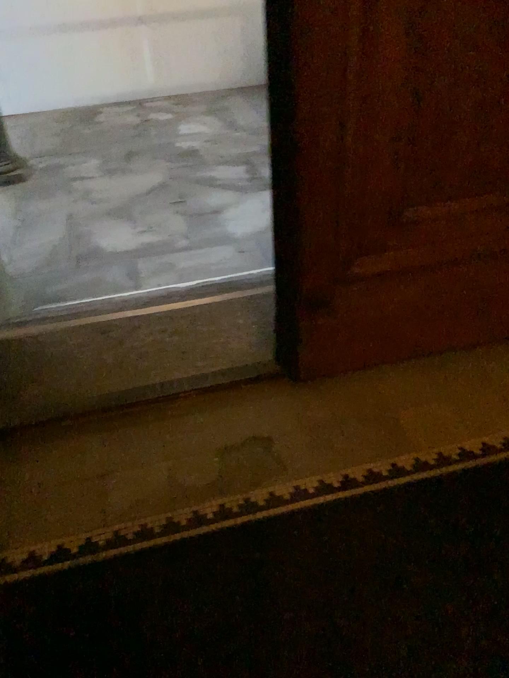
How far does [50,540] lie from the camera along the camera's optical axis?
1.63m

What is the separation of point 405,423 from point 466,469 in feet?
0.82

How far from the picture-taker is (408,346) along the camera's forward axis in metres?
2.14

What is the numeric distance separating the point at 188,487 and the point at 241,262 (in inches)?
111

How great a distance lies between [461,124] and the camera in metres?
1.71

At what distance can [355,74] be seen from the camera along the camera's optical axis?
152cm

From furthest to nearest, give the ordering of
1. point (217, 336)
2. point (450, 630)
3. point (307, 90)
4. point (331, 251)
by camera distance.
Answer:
1. point (217, 336)
2. point (331, 251)
3. point (307, 90)
4. point (450, 630)

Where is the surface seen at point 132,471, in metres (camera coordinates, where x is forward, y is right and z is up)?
(1.83, -0.39, -0.45)

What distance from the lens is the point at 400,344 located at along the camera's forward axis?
2123mm

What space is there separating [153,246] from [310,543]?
3617 mm

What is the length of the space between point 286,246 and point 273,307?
44 cm

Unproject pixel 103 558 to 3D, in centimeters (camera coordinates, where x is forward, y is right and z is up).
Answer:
(158, -42, -64)

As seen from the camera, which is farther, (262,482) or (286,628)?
(262,482)

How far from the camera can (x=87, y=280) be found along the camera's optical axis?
14.1 feet

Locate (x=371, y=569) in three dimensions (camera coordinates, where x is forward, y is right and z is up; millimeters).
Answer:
(1513, 317, -641)

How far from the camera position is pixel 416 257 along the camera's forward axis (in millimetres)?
1927

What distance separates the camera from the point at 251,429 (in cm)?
196

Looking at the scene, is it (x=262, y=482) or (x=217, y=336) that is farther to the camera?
(x=217, y=336)

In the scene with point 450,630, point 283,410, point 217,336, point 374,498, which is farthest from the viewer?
point 217,336

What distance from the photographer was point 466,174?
1811mm

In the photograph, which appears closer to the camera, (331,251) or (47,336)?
(331,251)

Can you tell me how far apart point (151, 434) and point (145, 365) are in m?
0.35

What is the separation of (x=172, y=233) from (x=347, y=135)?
11.6 feet
